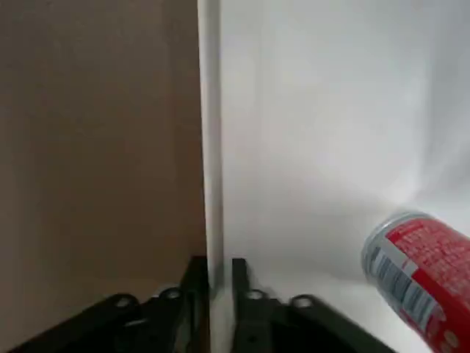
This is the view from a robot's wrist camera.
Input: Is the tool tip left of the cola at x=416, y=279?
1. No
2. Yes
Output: 2. Yes
